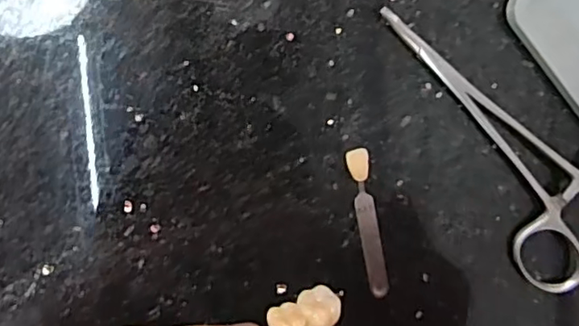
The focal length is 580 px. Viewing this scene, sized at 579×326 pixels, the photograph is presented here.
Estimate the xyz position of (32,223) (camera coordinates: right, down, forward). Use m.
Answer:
(-0.091, 0.021, 0.203)

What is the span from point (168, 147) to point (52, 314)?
0.073 meters

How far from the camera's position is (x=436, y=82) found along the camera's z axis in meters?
0.219

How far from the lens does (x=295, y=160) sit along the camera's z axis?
21.6 centimetres

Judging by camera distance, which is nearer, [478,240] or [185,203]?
[185,203]

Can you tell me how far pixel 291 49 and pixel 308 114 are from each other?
0.024 m

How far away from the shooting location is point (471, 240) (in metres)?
0.233

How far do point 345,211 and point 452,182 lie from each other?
0.042 metres

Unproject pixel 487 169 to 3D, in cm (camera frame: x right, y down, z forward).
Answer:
(7.3, 0.1, 22.9)

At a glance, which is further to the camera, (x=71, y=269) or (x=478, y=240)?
(x=478, y=240)

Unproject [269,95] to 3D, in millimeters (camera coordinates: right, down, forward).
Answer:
(-8, -25, 210)

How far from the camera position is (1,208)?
0.200m

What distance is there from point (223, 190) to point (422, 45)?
8.9 cm

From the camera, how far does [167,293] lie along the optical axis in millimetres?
218

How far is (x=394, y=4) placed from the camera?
0.211 meters

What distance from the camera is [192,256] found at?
0.216 meters

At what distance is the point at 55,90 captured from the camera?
196 mm

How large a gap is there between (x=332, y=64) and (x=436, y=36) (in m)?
0.040

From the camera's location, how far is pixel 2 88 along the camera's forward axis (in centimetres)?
19.2

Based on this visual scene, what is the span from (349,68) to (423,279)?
3.34 inches
